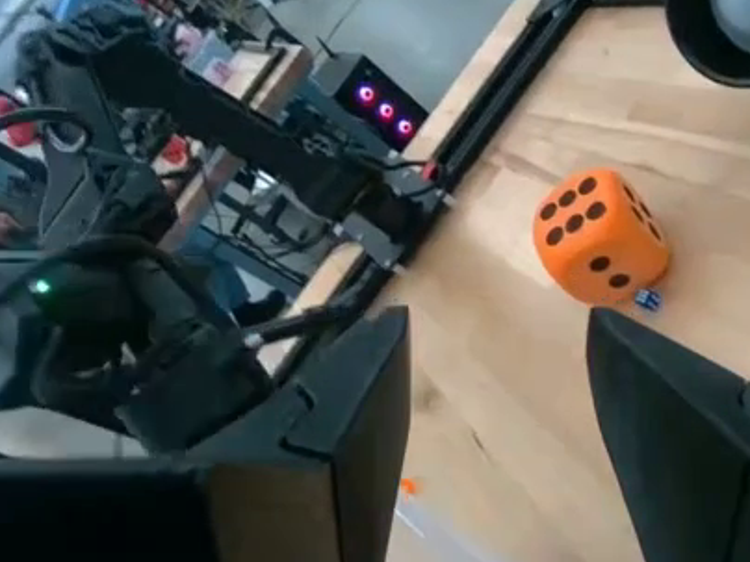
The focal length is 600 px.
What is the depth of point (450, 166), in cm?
78.2
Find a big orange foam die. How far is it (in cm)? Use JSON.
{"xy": [598, 232], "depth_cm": 44.6}
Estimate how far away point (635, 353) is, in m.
0.09
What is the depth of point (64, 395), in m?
0.29
